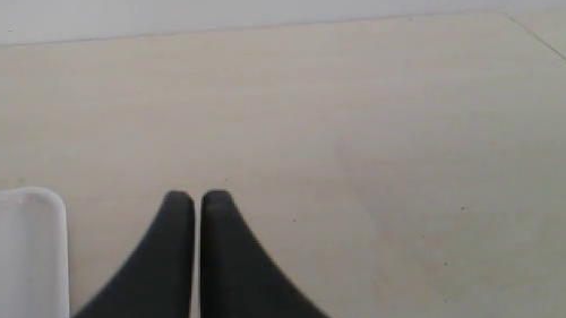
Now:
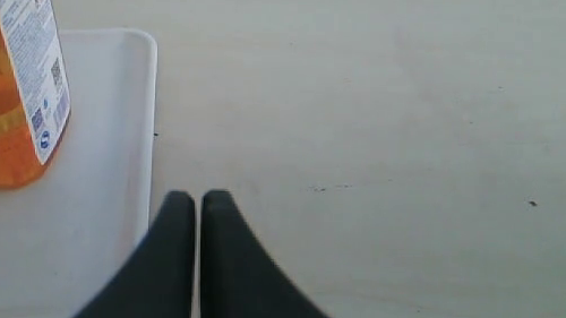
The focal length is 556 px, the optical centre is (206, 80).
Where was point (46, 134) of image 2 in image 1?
out of view
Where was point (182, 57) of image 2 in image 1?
[98, 216]
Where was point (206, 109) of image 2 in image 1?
hidden
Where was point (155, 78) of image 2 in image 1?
[66, 258]
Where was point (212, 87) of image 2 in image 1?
hidden
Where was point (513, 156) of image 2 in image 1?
[501, 304]
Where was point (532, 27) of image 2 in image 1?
[471, 124]
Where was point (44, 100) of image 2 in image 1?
out of view
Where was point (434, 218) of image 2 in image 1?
out of view
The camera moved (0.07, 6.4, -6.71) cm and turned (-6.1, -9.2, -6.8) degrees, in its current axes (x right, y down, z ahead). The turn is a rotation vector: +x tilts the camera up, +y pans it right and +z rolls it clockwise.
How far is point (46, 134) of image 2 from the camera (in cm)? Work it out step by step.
Match in image 1: out of view, so can't triangulate
Depth ≈ 34.7 cm
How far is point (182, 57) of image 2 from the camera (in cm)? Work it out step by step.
Match in image 1: (98, 216)
Lens distortion: small
With the camera's turn undone = (98, 216) rotated by (6.1, 9.2, 6.8) degrees = (178, 145)
Disparity in y = 145 - 57 = 88 px
Pixels from centre = 145 - 80 = 65 px
Depth = (focal length × move down - pixels from centre × move ahead) / disparity = (556 × 6.4 - 65 × (-6.71)) / 88 = (3558.4 - (-436.15)) / 88 = 3994.55 / 88 = 45.4 cm
